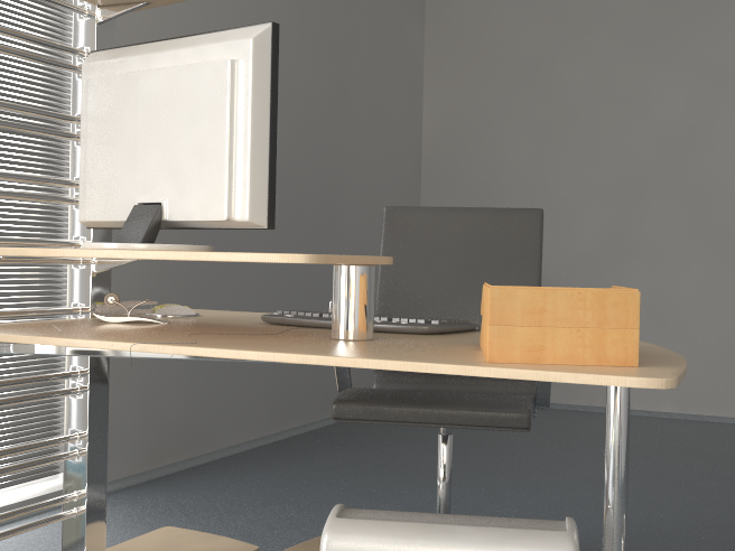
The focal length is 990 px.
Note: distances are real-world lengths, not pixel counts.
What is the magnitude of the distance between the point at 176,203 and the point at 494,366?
747 millimetres

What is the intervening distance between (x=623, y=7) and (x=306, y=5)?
2.04m

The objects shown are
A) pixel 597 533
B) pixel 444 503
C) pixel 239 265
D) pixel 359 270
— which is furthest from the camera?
pixel 239 265

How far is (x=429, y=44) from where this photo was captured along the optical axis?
6.38 meters

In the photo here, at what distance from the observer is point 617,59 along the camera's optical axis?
587 cm

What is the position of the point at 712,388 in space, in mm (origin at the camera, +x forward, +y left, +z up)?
(5649, -1978, -647)

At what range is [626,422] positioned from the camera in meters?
1.72

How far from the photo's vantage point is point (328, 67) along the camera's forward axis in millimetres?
5219

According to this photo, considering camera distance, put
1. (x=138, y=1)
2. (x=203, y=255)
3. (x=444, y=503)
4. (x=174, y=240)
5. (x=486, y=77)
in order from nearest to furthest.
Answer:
(x=203, y=255)
(x=138, y=1)
(x=444, y=503)
(x=174, y=240)
(x=486, y=77)

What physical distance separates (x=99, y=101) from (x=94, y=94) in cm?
2

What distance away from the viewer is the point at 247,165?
1787mm

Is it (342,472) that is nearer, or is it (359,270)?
(359,270)

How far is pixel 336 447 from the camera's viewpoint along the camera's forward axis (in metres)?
4.65

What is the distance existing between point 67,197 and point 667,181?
13.9 ft

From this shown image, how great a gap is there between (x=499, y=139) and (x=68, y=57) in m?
3.22

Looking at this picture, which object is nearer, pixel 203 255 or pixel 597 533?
pixel 203 255

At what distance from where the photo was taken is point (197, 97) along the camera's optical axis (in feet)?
6.05

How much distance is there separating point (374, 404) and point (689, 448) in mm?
2874

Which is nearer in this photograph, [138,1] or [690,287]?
[138,1]

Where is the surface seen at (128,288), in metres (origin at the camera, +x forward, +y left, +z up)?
(3.80, 0.91, -0.05)

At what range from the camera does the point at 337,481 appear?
13.0 ft

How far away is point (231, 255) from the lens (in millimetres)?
1619

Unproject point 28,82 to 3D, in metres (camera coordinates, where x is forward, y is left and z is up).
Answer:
(3.41, 1.15, 0.66)
